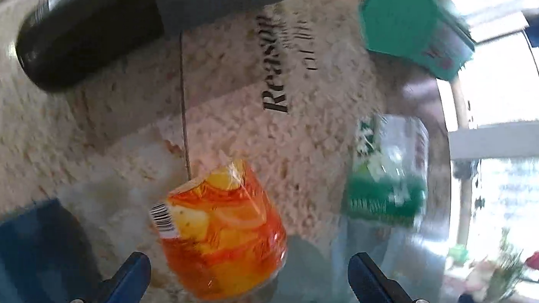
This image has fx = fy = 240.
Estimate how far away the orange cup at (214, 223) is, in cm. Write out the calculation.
True size ≈ 5.6 cm
Opposite edges: (190, 180), (251, 290)
Size in pixels = √((251 - 190)² + (290 - 180)²) = 126 px
Depth = focal length · true size / size in pixels = 240 · 5.6 / 126 = 10.7 cm
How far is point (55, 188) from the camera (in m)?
0.127
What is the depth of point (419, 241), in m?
0.228
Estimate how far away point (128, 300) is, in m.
0.081
